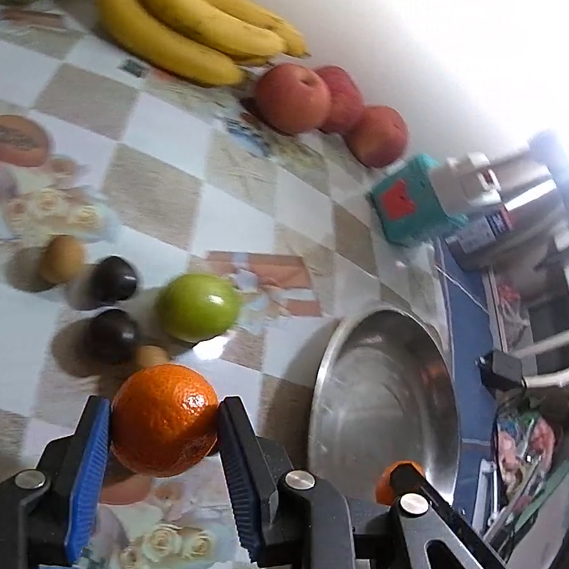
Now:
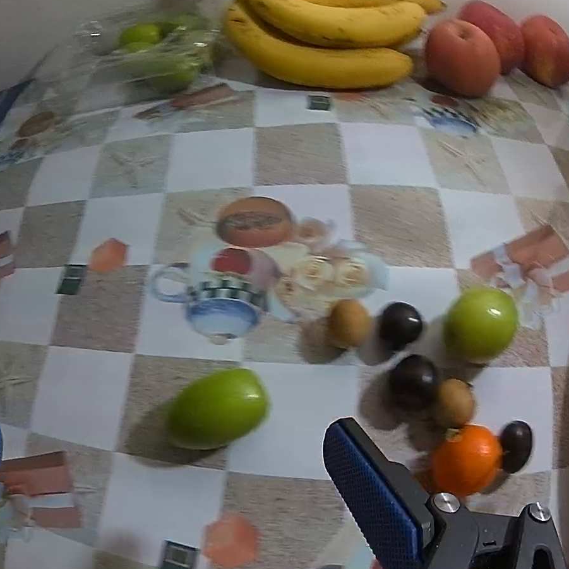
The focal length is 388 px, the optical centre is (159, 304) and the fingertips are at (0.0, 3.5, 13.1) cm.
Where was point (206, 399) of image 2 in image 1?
out of view
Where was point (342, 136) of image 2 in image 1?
[137, 102]
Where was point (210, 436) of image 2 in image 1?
out of view
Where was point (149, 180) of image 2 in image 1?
out of view
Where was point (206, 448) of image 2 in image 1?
out of view
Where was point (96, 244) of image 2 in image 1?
out of view
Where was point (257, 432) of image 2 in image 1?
out of view
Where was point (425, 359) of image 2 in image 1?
[131, 318]
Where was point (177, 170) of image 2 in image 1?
out of view
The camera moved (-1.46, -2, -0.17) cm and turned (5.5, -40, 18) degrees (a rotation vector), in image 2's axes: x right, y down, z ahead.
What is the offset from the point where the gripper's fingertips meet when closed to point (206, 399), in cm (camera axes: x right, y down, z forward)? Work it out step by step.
Same point in image 1: out of view, so can't triangulate
Estimated depth: about 17.9 cm
Right of the camera = (x - centre x) * depth / focal length = (206 - 159) * 17.9 / 388 = 2.2 cm
Down from the camera = (y - centre y) * depth / focal length = (399 - 304) * 17.9 / 388 = 4.4 cm
Offset = (right, down, depth) - fingertips = (2.2, 4.4, 17.9) - (0.0, 3.5, 13.1) = (2.2, 0.9, 4.8) cm
Is that point where the fingertips would close? no
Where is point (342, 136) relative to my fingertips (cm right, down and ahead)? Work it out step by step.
Same point in image 1: (137, 102)
Lens distortion: too large to triangulate
Estimated depth: about 24.7 cm
Right of the camera: about 13.7 cm
Down from the camera: about -12.5 cm
Offset = (right, down, depth) - fingertips = (13.7, -12.5, 24.7) - (0.0, 3.5, 13.1) = (13.7, -16.0, 11.6) cm
Is that point where the fingertips would close? no
